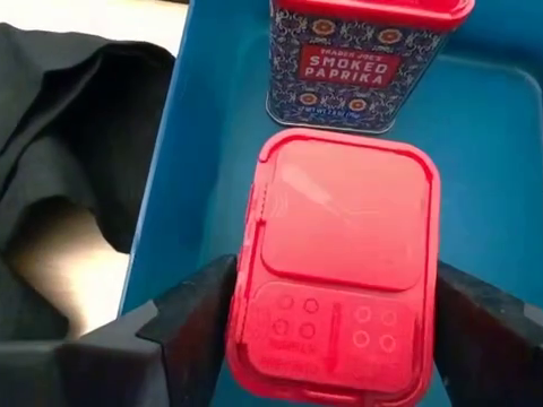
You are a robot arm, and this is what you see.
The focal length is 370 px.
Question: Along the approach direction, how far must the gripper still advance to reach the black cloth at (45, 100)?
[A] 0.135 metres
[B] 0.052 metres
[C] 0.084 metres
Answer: B

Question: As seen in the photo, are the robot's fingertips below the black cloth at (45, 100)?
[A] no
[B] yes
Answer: B

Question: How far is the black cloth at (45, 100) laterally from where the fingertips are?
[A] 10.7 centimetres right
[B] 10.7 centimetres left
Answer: B

